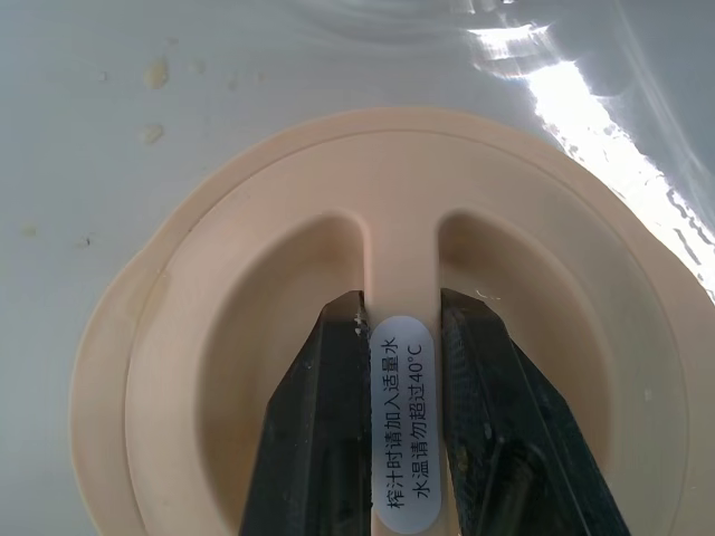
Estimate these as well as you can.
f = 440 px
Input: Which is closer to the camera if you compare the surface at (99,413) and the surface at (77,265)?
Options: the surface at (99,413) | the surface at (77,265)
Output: the surface at (99,413)
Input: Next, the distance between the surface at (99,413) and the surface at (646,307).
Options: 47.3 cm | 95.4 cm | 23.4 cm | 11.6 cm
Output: 11.6 cm
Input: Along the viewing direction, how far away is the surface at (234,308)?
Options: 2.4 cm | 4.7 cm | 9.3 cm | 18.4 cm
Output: 9.3 cm
